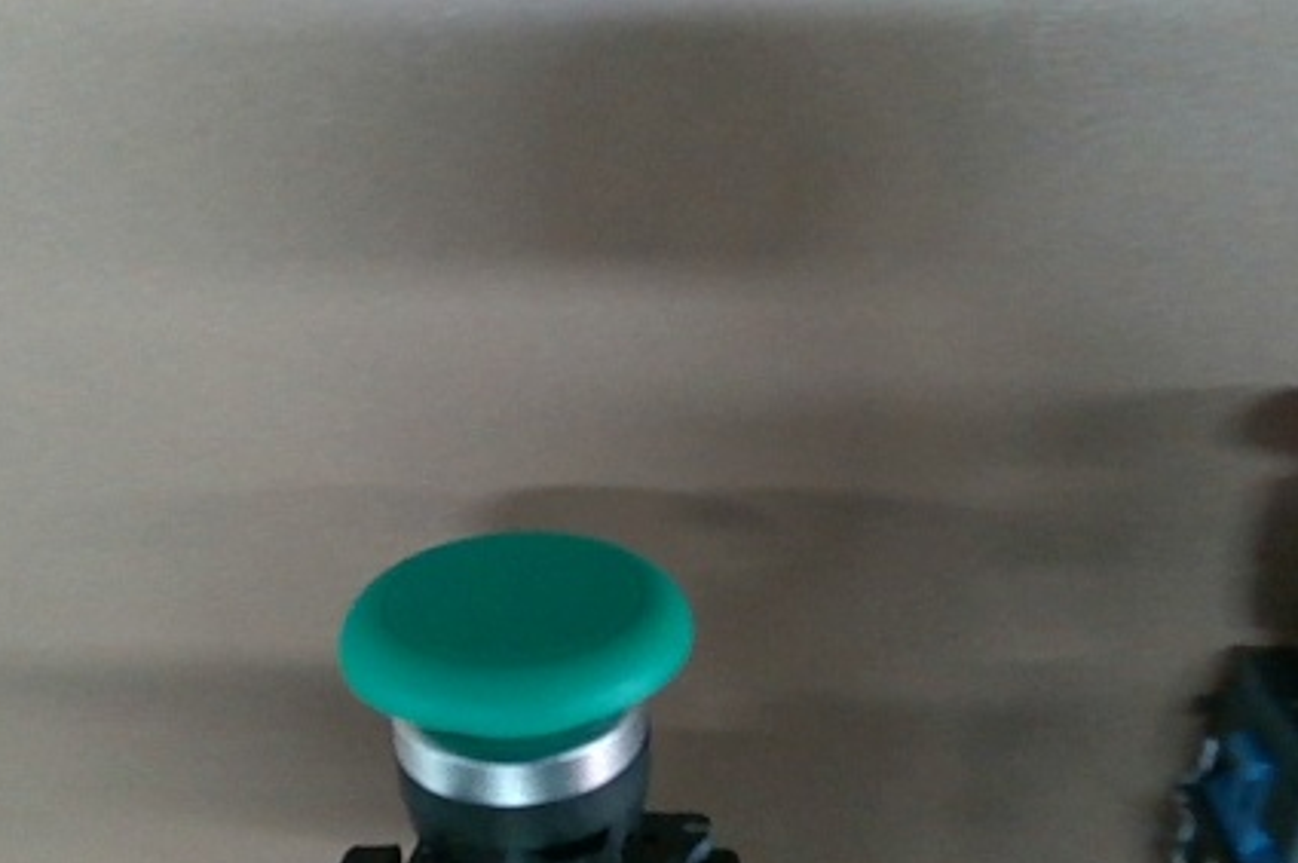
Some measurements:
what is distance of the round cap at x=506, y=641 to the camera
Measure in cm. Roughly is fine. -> roughly 13 cm
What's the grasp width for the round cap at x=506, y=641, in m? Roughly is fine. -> roughly 0.04 m
